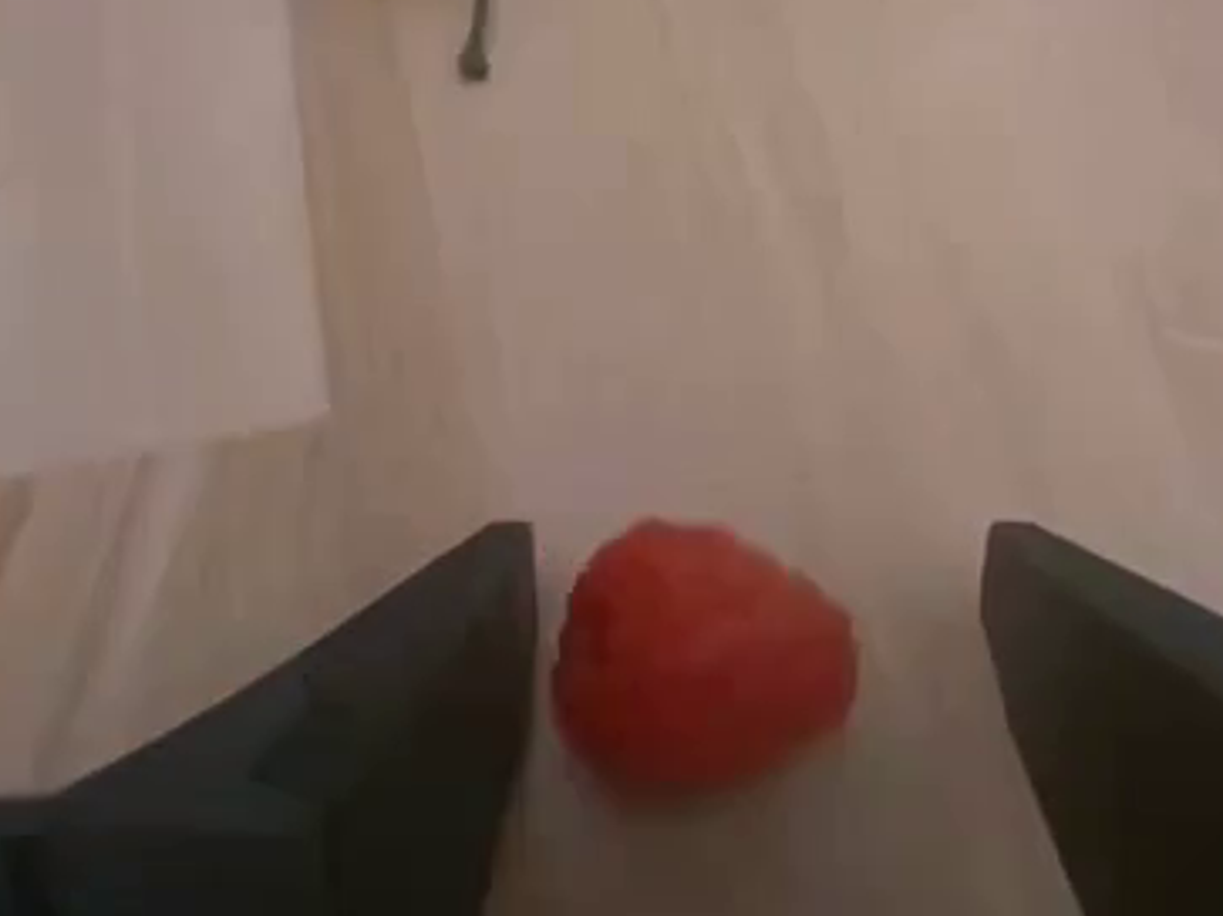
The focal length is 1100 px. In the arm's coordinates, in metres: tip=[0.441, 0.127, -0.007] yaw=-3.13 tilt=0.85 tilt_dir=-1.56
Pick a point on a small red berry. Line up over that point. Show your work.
Small red berry: at (705, 648)
Spot straight below the gripper: (775, 554)
Offset right in the image ~ -0.007 m
Offset up in the image ~ -0.012 m
Image right, in the arm's axes = (cos(yaw), sin(yaw)) = (cos(-3.13), sin(-3.13)) = (-1.000, -0.012)
Image up, in the arm's axes = (-sin(yaw), cos(yaw)) = (0.012, -1.000)
Move = offset right * image right + offset up * image up = -0.007 * (-1.000, -0.012) + (-0.012) * (0.012, -1.000) = (0.007, 0.012) m
Target = tip + move = (0.441, 0.127) + (0.007, 0.012) = (0.448, 0.139) m
Length of the move = sqrt(0.007**2 + 0.012**2) = 0.014 m
Lined up before the move (within 0.02 m)? 0.014 < 0.02, so yes
